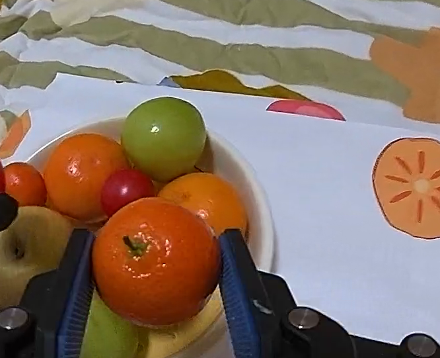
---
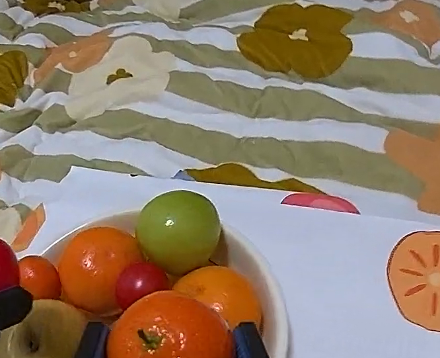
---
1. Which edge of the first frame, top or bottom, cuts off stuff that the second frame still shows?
top
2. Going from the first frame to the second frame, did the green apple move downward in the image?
yes
